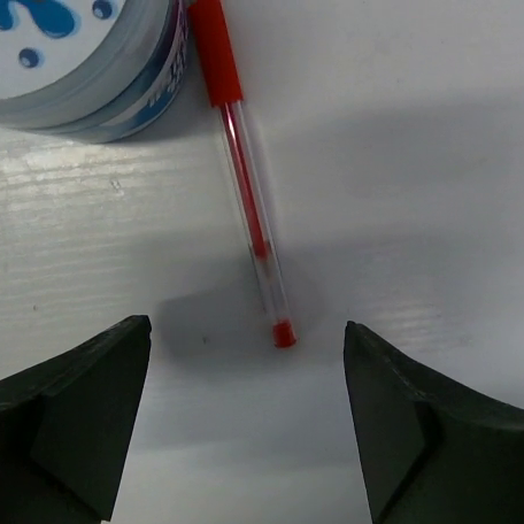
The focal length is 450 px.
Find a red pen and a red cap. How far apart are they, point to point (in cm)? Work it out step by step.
Red pen: at (247, 175), depth: about 15.0 cm
Red cap: at (212, 16), depth: about 13.4 cm
Offset in the image plane: about 4.5 cm
Depth offset = 15.0 - 13.4 = 1.6 cm
Total distance = sqrt(offset in the image plane^2 + depth offset^2) = sqrt(4.5^2 + 1.6^2) = 4.8 cm
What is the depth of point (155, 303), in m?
0.159
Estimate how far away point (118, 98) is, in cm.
9.8
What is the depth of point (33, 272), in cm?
15.4
